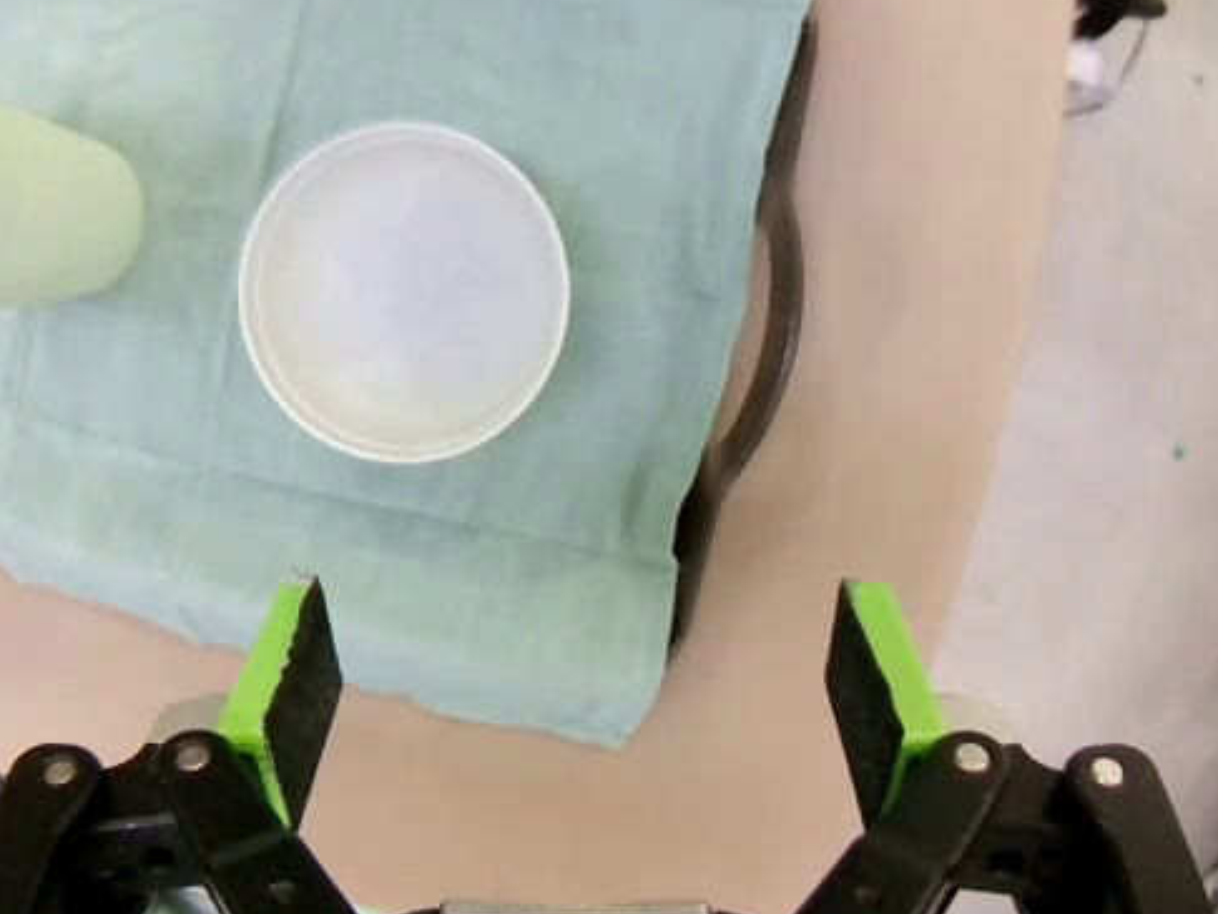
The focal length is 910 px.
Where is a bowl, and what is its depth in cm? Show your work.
Location: (408, 287)
Edge pixels: (404, 124), (404, 463)
Size in pixels = 463 - 124 = 339 px
Actual size ~ 12.3 cm
Distance from the camera = focal length * actual size / size in pixels = 910 * 12.3 / 339 = 33.0 cm
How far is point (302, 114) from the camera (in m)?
0.34
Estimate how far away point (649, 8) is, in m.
0.33
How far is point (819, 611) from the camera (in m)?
0.36
